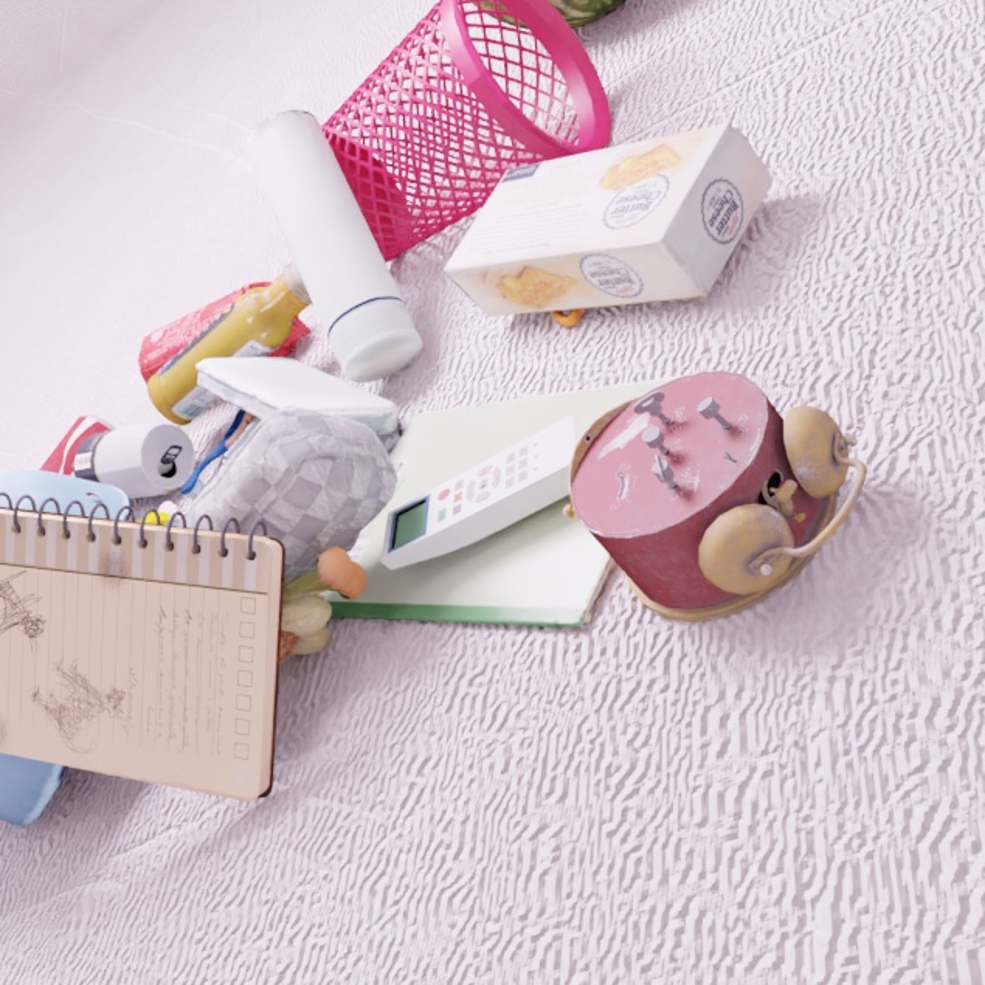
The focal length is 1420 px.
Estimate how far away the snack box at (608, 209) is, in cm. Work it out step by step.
Edge pixels: (445, 265), (763, 201)
True span parallel to the image plane ≈ 22.2 cm
Span in pixels = √((763 − 445)² + (265 − 201)²) = 324 px
Distance from the camera = focal length × true span / span in pixels = 1420 × 22.2 / 324 = 97.3 cm
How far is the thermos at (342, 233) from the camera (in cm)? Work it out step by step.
Edge pixels: (270, 116), (392, 376)
True span parallel to the image plane ≈ 22.8 cm
Span in pixels = √((392 − 270)² + (376 − 116)²) = 287 px
Distance from the camera = focal length × true span / span in pixels = 1420 × 22.8 / 287 = 112.8 cm
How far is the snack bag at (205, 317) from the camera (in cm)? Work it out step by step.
Edge pixels: (137, 356), (310, 329)
True span parallel to the image plane ≈ 16.0 cm
Span in pixels = √((310 − 137)² + (356 − 329)²) = 175 px
Distance from the camera = focal length × true span / span in pixels = 1420 × 16.0 / 175 = 129.8 cm
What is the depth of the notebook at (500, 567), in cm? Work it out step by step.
Edge pixels: (337, 615), (654, 383)
True span parallel to the image plane ≈ 24.8 cm
Span in pixels = √((654 − 337)² + (615 − 383)²) = 393 px
Distance from the camera = focal length × true span / span in pixels = 1420 × 24.8 / 393 = 89.6 cm
